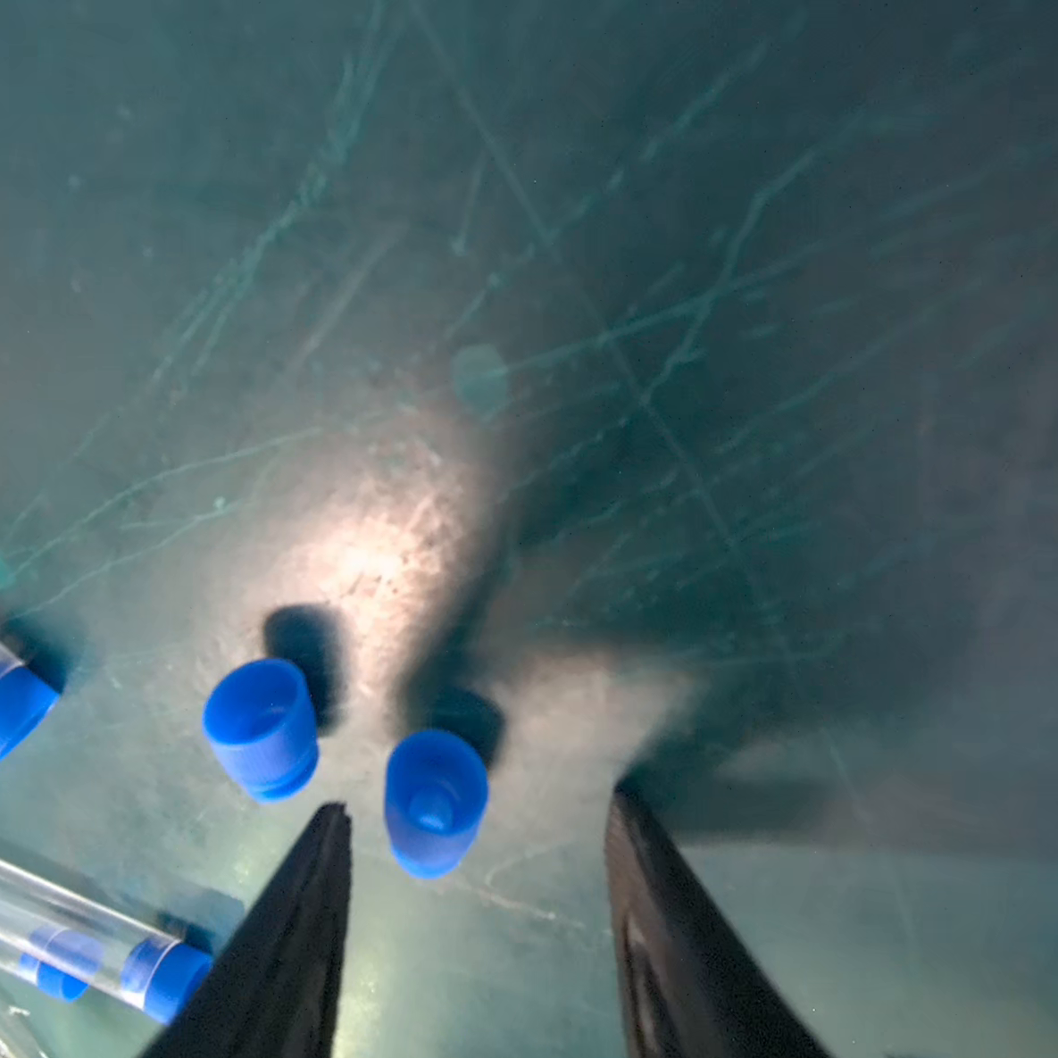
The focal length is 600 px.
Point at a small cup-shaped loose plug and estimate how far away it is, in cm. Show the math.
Location: (435, 803)
Edge pixels: (384, 801), (485, 808)
Size in the image = sqrt((485 - 384)^2 + (808 - 801)^2) = 101 px
Physical size ≈ 1.5 cm
Depth = focal length * physical size / size in the image = 600 * 1.5 / 101 = 8.9 cm
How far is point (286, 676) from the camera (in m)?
0.096
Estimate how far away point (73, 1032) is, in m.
0.247
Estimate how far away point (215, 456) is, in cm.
8.6
